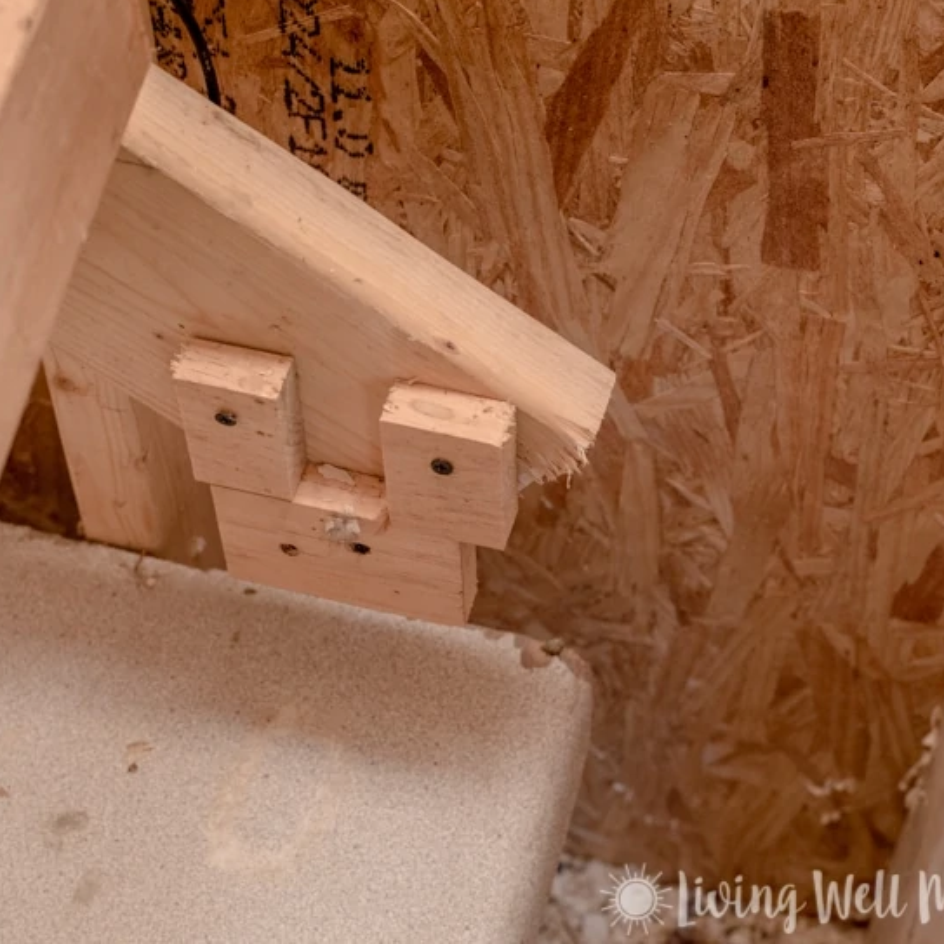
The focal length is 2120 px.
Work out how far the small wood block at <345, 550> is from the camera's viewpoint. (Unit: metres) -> Maybe 0.897 metres.
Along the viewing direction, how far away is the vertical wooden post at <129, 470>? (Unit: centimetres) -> Estimated at 99.8 centimetres.
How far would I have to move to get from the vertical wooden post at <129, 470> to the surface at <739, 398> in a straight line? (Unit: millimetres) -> Best guess: 289 millimetres.
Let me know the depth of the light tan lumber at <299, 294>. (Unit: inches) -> Around 30.9 inches.
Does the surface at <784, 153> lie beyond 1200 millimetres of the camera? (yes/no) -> No.
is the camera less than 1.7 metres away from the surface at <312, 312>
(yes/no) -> Yes.
